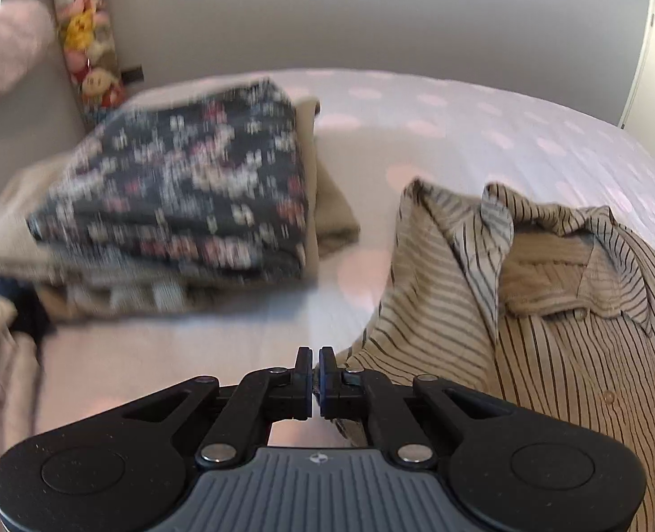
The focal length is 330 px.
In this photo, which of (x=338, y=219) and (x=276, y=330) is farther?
(x=338, y=219)

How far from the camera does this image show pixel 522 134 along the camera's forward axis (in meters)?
0.544

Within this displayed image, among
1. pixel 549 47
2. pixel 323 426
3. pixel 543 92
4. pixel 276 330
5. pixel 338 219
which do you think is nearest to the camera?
pixel 323 426

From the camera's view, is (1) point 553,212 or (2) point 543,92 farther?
(2) point 543,92

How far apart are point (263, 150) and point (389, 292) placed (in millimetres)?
174

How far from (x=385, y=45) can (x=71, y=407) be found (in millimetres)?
1506

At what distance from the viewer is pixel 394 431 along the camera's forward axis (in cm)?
6.6

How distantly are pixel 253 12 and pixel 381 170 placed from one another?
1.185 metres

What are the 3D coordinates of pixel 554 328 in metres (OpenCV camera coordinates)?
(0.224, 0.058, 0.271)

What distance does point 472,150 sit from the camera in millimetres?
475

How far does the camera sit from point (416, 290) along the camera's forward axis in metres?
0.264

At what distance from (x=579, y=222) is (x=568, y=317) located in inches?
6.15

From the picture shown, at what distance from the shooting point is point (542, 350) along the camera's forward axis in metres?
0.250

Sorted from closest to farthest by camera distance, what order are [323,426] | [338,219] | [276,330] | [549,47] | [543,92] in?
1. [323,426]
2. [276,330]
3. [338,219]
4. [549,47]
5. [543,92]

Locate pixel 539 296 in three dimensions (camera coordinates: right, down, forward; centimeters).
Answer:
(20.6, 2.7, 27.8)

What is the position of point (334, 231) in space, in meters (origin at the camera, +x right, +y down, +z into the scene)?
(0.007, -0.033, 0.320)

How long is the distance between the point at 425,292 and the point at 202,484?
0.239m

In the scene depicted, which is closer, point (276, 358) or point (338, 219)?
point (276, 358)

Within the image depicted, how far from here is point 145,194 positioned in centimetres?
23.2

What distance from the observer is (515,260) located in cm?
32.0

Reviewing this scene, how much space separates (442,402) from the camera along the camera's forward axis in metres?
0.079

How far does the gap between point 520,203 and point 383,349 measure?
0.252 meters

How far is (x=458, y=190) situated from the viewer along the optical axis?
40.0 cm
